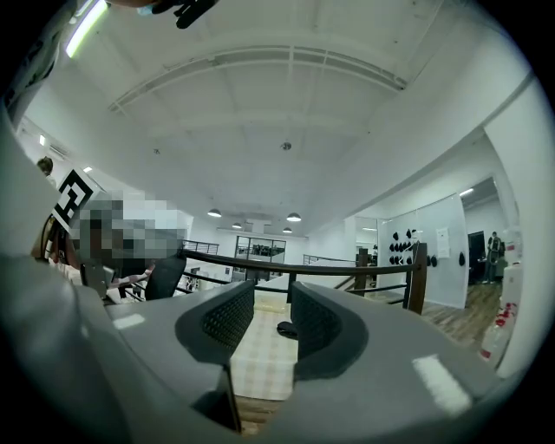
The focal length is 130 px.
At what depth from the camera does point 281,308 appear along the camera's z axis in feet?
2.379

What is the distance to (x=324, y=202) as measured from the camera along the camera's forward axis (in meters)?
4.575

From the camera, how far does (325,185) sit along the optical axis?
13.665ft

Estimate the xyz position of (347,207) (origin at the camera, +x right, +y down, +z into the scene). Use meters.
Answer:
(1.799, -0.261, 3.072)

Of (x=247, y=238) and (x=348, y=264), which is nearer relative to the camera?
(x=348, y=264)

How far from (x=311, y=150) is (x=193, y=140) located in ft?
9.919

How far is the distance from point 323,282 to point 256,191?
12.139 ft

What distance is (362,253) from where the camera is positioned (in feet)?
8.042

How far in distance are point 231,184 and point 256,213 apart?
2.209m

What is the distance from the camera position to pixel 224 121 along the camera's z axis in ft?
7.699

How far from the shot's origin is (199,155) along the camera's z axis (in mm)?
3250

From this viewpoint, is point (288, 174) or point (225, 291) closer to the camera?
point (225, 291)

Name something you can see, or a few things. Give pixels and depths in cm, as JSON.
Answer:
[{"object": "case", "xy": [285, 329], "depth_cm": 50.4}]

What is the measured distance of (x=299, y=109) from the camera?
2040mm

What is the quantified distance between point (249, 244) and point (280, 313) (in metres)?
5.786

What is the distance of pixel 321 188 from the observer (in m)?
4.358

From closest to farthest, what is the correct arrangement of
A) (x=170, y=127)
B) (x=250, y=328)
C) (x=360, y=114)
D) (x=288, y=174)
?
1. (x=250, y=328)
2. (x=360, y=114)
3. (x=170, y=127)
4. (x=288, y=174)

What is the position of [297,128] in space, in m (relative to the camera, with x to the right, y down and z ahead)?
(0.442, -1.900, 2.457)
